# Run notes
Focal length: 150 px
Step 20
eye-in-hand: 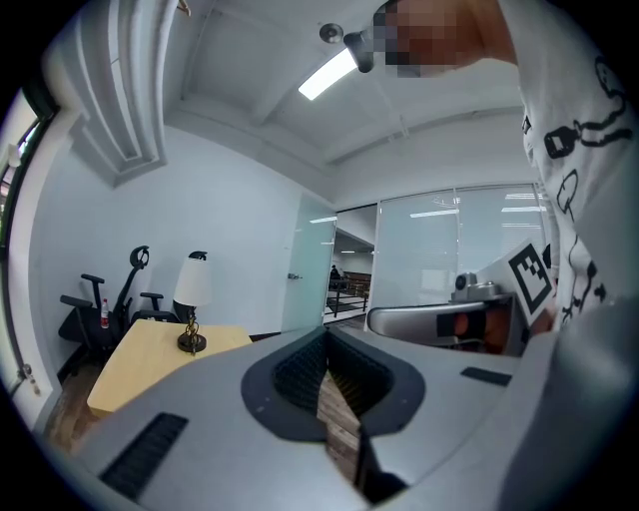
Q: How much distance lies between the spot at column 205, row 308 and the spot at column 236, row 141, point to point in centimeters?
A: roughly 223 centimetres
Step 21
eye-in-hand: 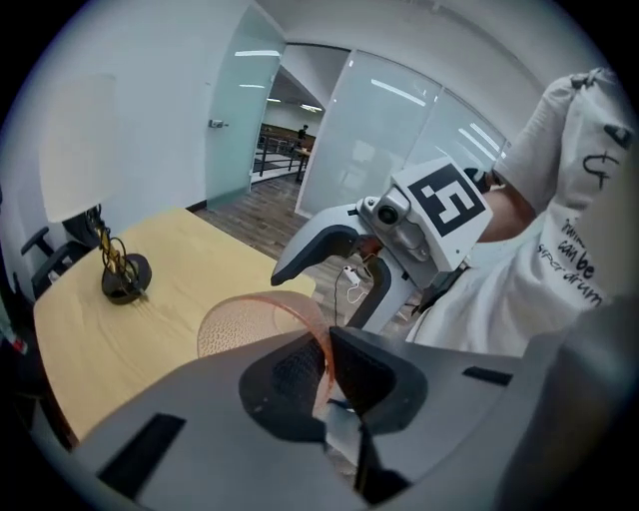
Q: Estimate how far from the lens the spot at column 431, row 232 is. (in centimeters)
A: roughly 10 centimetres
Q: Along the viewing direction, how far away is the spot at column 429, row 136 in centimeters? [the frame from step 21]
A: roughly 123 centimetres
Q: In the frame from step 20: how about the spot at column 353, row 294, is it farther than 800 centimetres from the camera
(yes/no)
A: no
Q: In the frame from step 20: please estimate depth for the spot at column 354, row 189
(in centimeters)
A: roughly 260 centimetres
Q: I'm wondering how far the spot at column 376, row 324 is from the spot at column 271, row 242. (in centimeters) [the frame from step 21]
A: roughly 163 centimetres
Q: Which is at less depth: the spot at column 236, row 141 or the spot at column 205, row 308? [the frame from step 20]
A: the spot at column 205, row 308
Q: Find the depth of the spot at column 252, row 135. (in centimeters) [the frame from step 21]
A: roughly 161 centimetres
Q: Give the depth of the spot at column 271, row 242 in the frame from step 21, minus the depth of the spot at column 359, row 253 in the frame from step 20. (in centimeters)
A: -248 centimetres
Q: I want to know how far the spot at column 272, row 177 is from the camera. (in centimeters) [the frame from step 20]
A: roughly 201 centimetres
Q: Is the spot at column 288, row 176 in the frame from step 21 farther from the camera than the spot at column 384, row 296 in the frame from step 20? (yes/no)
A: yes
